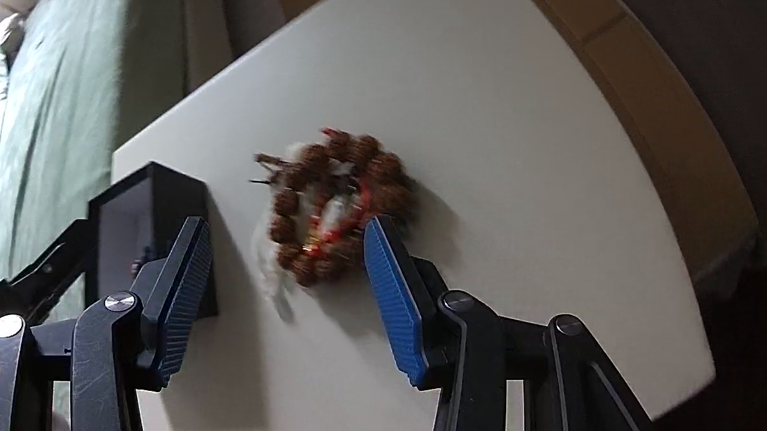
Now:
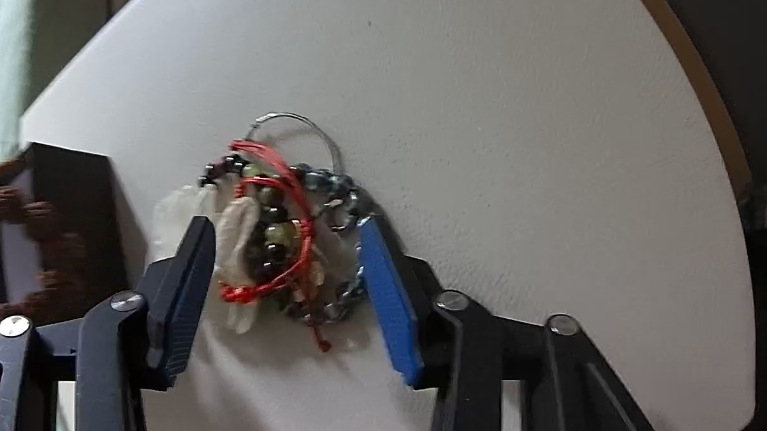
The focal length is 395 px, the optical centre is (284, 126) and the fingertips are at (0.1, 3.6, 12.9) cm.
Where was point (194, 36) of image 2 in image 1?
[285, 95]
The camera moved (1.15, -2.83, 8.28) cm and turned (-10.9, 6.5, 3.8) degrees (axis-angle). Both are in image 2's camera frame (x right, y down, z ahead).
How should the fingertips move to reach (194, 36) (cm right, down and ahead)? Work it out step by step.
In image 1: (285, 95)
Lens distortion: too large to triangulate
Depth ≈ 21.1 cm
Right of the camera ≈ -5.0 cm
Down from the camera ≈ -5.0 cm
From the fingertips = (right, down, depth) - fingertips = (-5.0, -5.0, 21.1) - (0.1, 3.6, 12.9) = (-5.1, -8.6, 8.2) cm
Between the fingers? no
